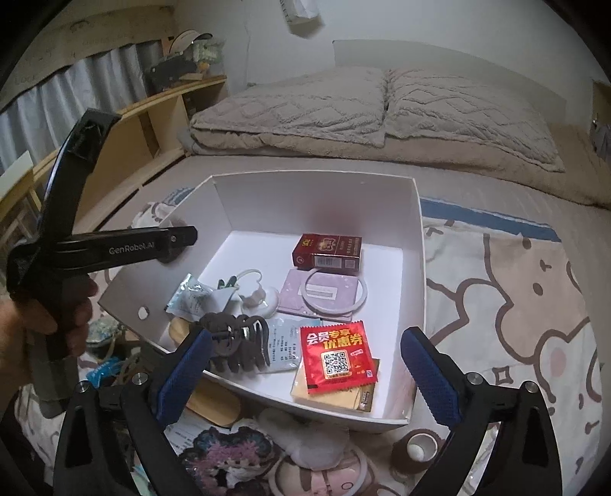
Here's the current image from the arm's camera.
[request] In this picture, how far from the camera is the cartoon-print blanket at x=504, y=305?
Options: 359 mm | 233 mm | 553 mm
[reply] 233 mm
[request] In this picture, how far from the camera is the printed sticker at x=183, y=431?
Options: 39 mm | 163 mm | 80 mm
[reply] 163 mm
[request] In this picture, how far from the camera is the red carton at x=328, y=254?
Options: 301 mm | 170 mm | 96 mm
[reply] 301 mm
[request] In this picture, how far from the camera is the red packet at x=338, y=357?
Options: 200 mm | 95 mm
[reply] 200 mm
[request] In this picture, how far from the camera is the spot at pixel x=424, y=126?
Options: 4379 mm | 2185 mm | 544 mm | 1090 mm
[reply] 544 mm
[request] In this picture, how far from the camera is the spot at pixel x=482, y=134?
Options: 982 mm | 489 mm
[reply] 489 mm
